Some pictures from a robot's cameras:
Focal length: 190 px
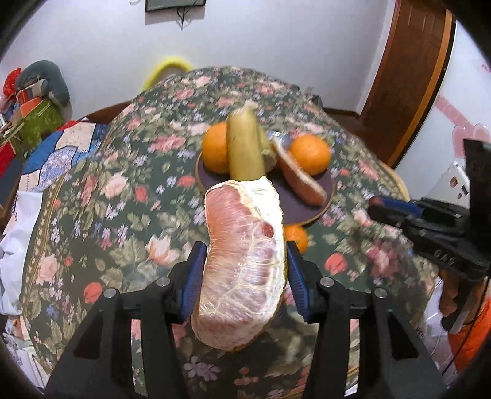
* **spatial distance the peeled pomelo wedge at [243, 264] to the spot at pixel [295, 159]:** 19 centimetres.
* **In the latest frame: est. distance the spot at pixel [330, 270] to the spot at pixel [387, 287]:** 9 centimetres.
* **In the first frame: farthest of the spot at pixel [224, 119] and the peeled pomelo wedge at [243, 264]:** The spot at pixel [224, 119].
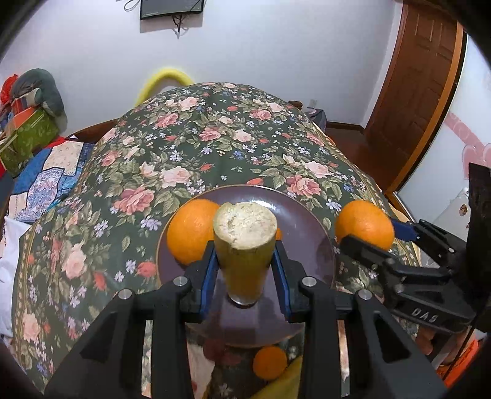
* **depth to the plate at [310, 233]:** 22 centimetres.
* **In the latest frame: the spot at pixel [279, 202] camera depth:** 25 centimetres.
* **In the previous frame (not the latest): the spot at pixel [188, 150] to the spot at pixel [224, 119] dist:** 14 centimetres.
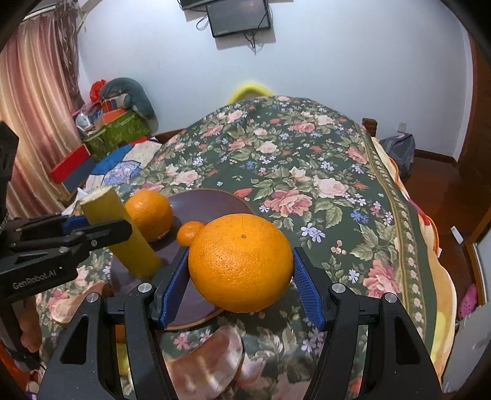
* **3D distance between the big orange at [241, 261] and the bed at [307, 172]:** 25 centimetres.
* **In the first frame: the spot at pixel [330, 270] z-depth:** 18 centimetres.
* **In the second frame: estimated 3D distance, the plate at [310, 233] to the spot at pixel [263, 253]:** 15 centimetres.
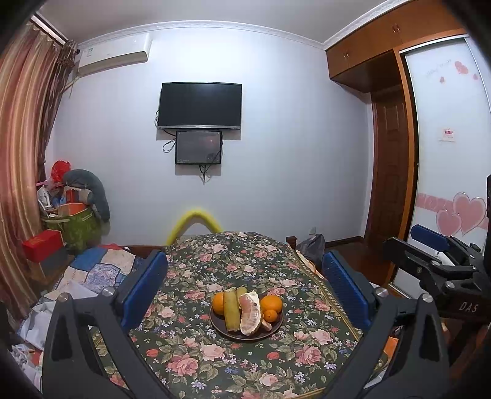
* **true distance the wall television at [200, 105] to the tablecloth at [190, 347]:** 164 centimetres.
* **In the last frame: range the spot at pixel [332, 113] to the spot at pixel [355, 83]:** 56 centimetres.
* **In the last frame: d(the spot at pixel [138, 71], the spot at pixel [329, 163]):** 225 centimetres.
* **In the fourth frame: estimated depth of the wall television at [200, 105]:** 146 centimetres.
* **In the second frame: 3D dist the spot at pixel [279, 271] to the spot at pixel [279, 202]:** 16 centimetres.
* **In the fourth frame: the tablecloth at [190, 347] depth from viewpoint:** 31 centimetres.
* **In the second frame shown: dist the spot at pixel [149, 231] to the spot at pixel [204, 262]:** 15 centimetres.
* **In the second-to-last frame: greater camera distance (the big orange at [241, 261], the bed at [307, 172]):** The bed.
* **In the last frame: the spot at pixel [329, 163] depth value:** 194 centimetres.
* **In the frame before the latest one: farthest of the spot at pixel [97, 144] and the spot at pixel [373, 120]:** The spot at pixel [97, 144].
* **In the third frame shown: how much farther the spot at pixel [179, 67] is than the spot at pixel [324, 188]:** 88 centimetres.
